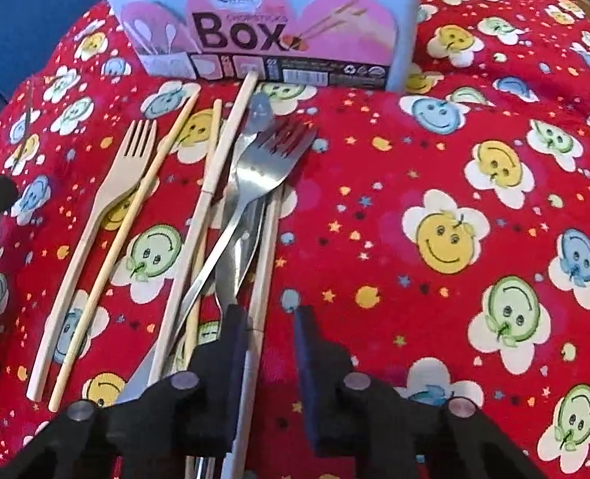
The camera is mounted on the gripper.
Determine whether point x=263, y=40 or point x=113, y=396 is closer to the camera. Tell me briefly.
Point x=113, y=396 is closer.
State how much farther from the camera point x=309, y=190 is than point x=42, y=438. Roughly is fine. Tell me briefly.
Close to 4in.
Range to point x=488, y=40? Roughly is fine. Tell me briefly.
Approximately 7in.
